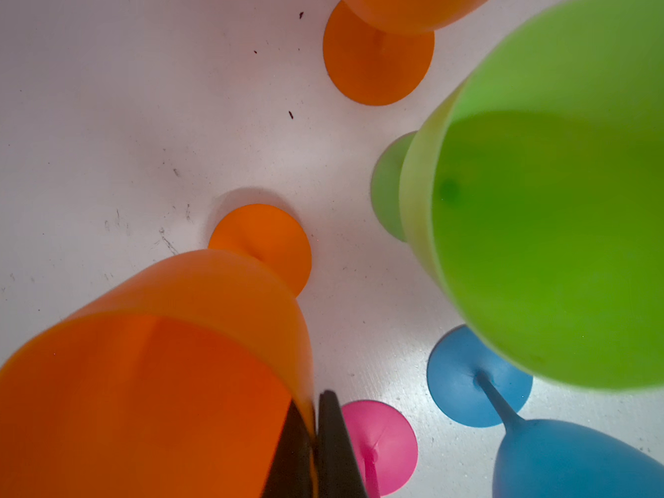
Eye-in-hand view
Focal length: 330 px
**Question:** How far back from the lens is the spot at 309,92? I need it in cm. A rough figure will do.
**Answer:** approximately 23 cm

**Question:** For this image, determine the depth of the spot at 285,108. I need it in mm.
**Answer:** approximately 233 mm

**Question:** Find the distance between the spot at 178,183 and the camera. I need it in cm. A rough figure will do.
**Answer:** approximately 24 cm

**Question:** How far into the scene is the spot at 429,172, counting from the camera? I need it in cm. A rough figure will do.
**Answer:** approximately 8 cm

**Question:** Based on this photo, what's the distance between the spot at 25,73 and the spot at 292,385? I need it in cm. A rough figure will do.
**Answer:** approximately 31 cm

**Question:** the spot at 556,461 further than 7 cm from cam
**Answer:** yes

